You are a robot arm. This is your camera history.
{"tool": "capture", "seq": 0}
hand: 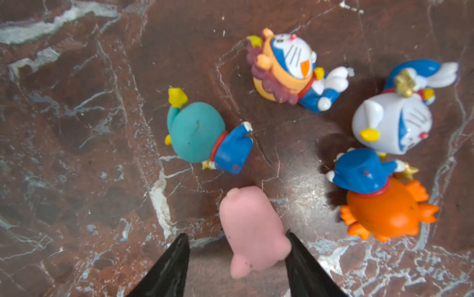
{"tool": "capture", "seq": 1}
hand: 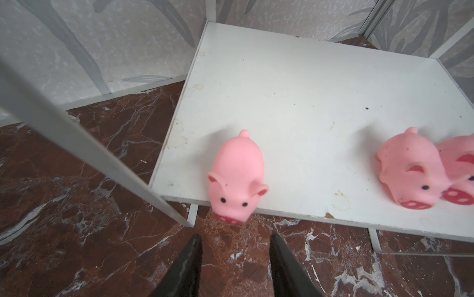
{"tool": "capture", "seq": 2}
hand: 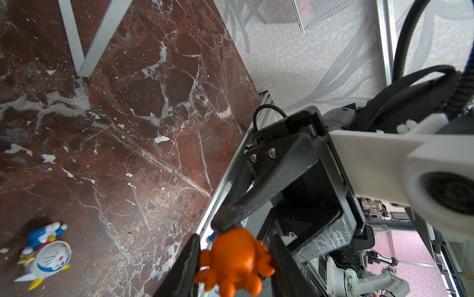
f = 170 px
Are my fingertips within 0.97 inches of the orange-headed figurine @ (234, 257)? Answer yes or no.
Yes
